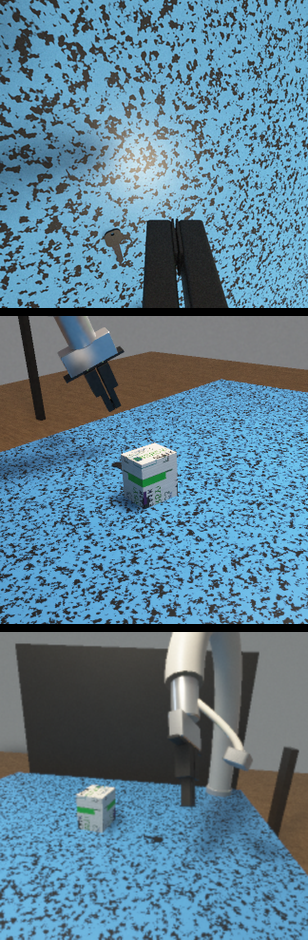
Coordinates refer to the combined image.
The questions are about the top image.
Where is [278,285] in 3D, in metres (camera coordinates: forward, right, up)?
(0.346, 0.247, -0.262)

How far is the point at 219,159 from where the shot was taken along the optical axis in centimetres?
23.7

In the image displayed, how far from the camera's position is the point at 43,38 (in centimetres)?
14.6

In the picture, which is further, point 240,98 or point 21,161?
point 240,98

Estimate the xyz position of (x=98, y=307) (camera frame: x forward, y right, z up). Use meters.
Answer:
(0.209, -0.067, -0.184)

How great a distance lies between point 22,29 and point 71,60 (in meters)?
0.039

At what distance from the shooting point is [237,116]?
9.26 inches

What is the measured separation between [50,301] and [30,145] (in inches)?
6.65

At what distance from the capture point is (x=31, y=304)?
18.0cm

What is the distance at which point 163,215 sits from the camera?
22.0cm

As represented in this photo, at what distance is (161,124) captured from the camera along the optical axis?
7.78 inches

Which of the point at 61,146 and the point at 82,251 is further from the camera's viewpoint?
the point at 82,251

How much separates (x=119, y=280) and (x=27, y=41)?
0.264m

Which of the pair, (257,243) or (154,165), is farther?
(257,243)

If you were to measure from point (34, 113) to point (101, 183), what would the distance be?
8.9cm

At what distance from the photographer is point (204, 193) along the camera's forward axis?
0.238 meters

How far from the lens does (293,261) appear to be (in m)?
0.352

